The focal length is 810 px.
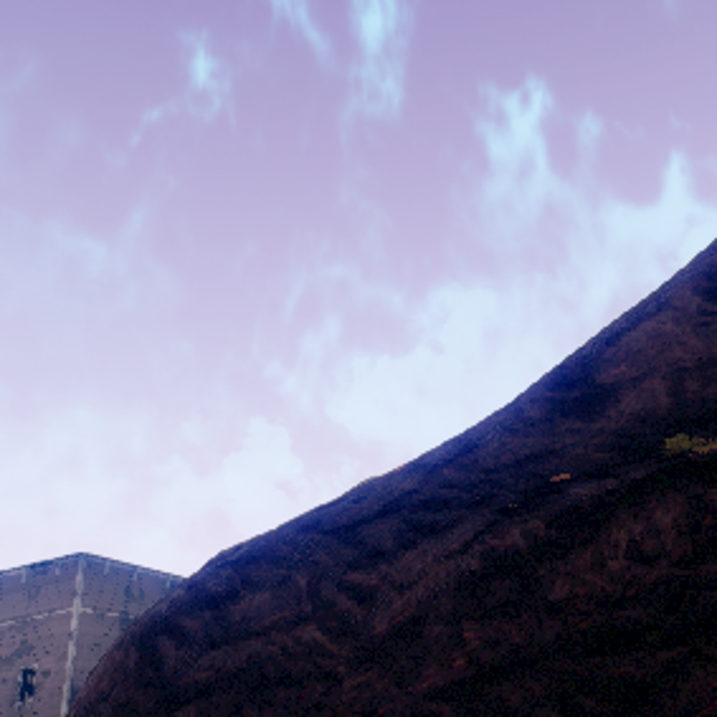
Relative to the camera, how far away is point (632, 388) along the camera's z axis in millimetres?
13040

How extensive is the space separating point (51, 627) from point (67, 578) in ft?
6.07

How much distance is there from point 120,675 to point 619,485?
811 cm

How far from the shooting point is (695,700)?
6.60 meters

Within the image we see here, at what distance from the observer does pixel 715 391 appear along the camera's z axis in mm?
11903

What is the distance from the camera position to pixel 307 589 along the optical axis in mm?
12436

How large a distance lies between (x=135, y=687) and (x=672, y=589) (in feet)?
26.5

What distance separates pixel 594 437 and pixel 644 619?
4.74 metres

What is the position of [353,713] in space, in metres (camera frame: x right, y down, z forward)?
(0.02, 4.05, 9.46)

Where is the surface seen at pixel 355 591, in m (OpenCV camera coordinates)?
(0.05, 3.33, 11.77)

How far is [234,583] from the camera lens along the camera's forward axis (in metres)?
13.5

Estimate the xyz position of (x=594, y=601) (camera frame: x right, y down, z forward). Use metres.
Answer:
(2.62, 2.67, 8.65)

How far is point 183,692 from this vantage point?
452 inches

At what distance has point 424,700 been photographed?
8.99m

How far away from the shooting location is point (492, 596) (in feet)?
31.5

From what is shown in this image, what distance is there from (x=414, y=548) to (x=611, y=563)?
3630mm

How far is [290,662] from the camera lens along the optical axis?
1102 centimetres

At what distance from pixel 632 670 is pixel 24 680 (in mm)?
32346
